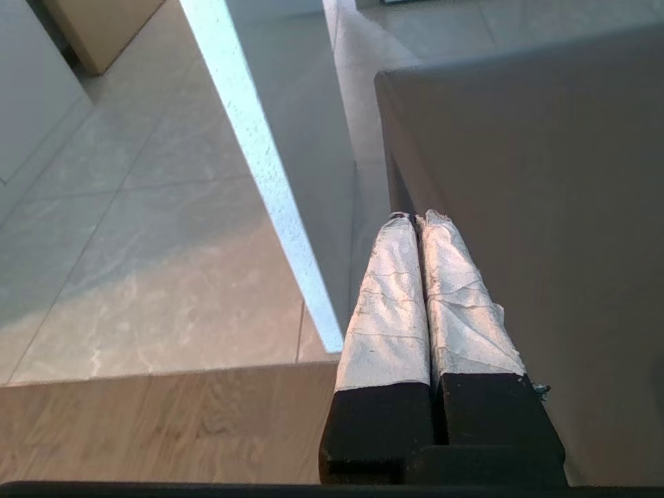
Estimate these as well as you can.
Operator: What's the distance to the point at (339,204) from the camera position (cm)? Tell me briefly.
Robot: I'd say 95.2 cm.
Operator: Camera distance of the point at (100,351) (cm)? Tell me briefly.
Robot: I'd say 99.8 cm.
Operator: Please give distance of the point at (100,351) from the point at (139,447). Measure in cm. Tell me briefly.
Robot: The distance is about 25.8 cm.
